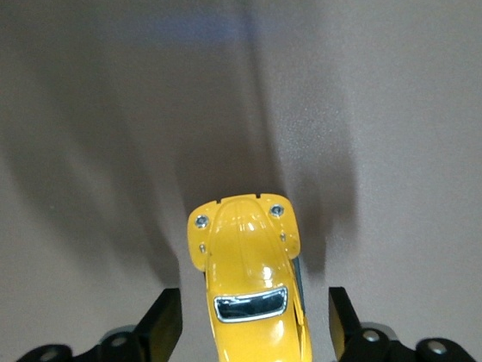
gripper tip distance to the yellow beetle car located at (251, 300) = 3 centimetres
